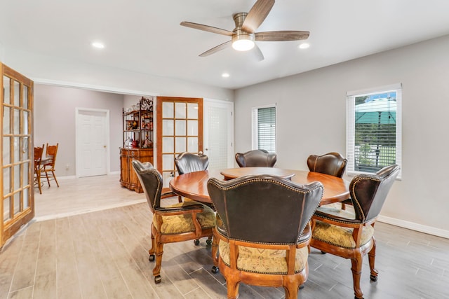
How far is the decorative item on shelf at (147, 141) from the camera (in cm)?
519.3
